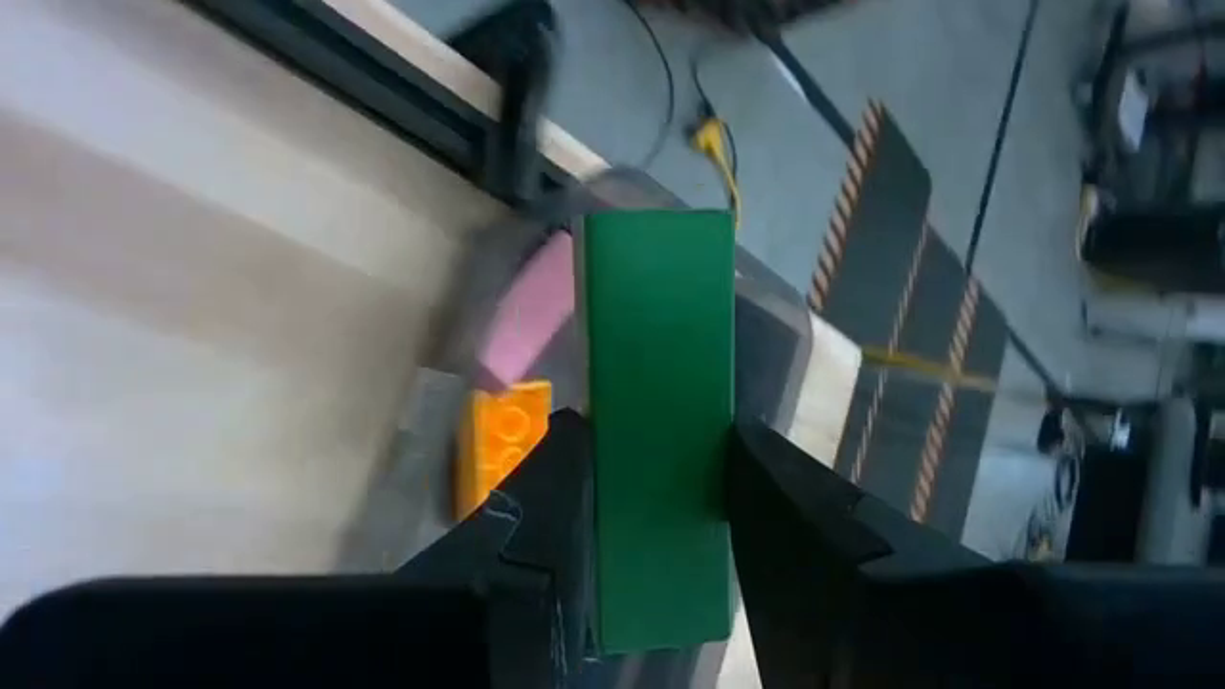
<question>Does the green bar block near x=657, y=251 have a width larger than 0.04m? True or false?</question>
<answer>false</answer>
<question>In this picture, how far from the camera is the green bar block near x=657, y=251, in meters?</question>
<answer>approximately 0.095m</answer>
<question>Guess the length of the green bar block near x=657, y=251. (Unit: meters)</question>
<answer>approximately 0.070m</answer>
